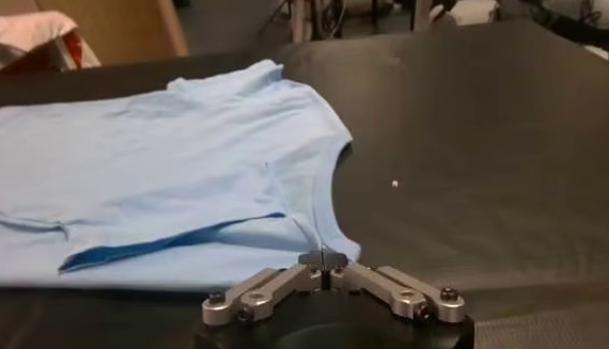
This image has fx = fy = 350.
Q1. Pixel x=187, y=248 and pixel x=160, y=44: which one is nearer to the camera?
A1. pixel x=187, y=248

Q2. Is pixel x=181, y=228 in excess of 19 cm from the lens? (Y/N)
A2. Y

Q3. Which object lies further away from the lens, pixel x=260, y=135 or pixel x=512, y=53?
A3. pixel x=512, y=53

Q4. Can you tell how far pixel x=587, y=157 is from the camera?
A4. 30.7 cm

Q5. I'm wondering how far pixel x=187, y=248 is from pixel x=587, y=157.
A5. 35.0 cm

